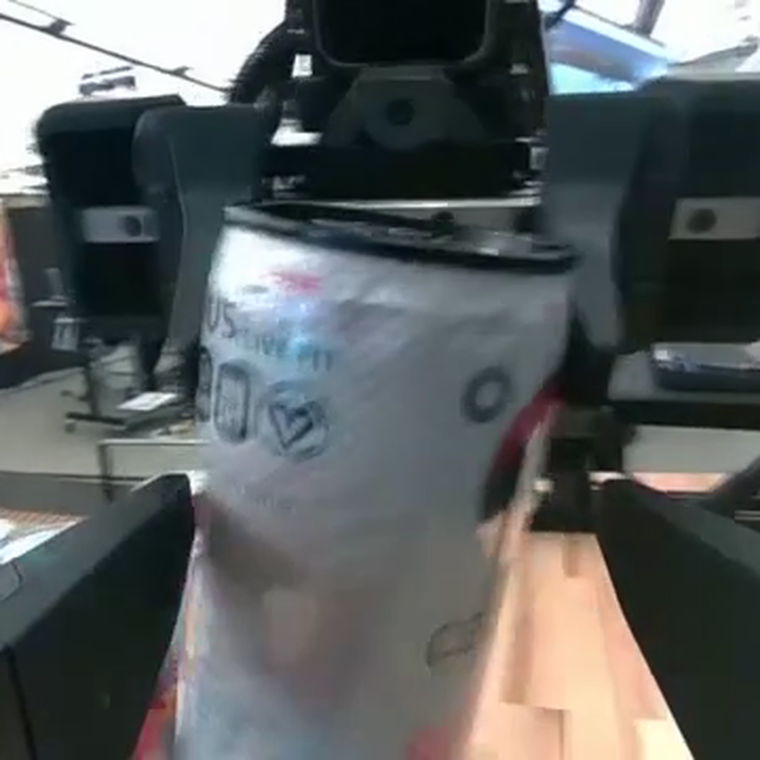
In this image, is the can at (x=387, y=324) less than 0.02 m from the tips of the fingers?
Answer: No.
